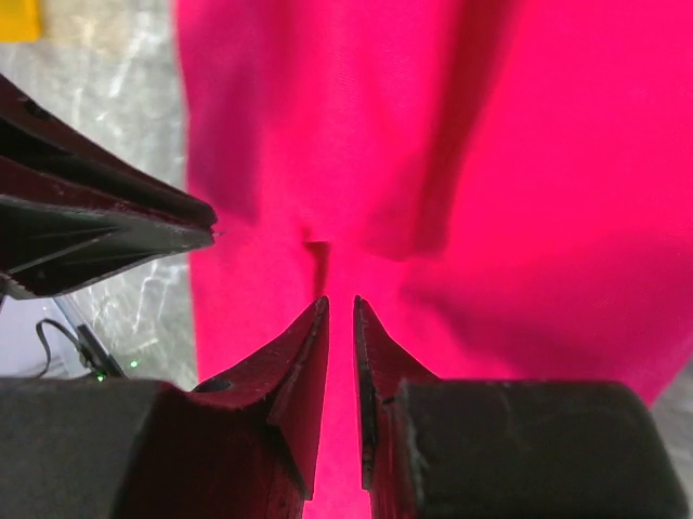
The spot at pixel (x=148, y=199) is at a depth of 19.6 centimetres.
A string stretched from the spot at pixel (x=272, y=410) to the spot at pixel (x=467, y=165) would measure 9.7 centimetres.
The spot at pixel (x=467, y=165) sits 13.0 centimetres from the camera.
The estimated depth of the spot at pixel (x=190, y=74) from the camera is 21.1 centimetres.
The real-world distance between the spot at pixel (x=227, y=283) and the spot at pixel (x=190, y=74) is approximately 11.4 centimetres.
